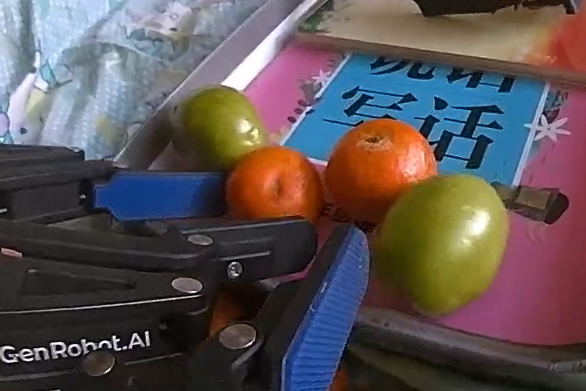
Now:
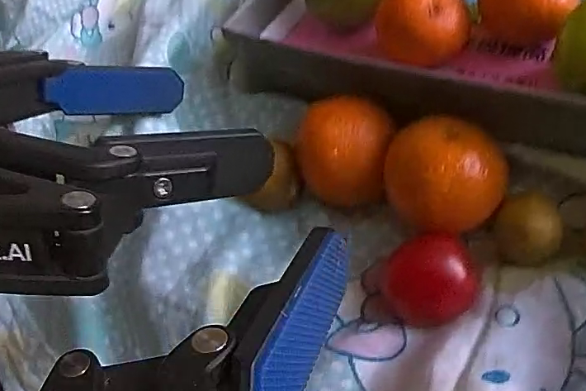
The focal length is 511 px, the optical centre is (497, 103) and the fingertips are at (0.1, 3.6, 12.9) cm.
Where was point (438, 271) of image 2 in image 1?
out of view
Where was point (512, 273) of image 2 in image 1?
out of view
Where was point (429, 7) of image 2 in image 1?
[272, 190]
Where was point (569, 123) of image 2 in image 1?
[388, 344]
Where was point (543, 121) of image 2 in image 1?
[371, 335]
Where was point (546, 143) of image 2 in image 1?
[382, 347]
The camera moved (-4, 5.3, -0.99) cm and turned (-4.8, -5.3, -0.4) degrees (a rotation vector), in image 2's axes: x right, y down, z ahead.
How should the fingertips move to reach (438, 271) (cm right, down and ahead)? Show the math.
In image 1: out of view, so can't triangulate
Estimated depth ≈ 14.6 cm
Right of the camera ≈ -1.7 cm
Down from the camera ≈ 5.0 cm
From the fingertips = (right, down, depth) - fingertips = (-1.7, 5.0, 14.6) - (0.1, 3.6, 12.9) = (-1.8, 1.4, 1.7) cm
Between the fingers? maybe
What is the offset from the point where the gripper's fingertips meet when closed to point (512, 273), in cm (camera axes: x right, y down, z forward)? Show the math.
In image 1: out of view, so can't triangulate
Estimated depth ≈ 15.6 cm
Right of the camera ≈ 0.5 cm
Down from the camera ≈ 5.4 cm
From the fingertips = (right, down, depth) - fingertips = (0.5, 5.4, 15.6) - (0.1, 3.6, 12.9) = (0.4, 1.8, 2.7) cm
Between the fingers? no
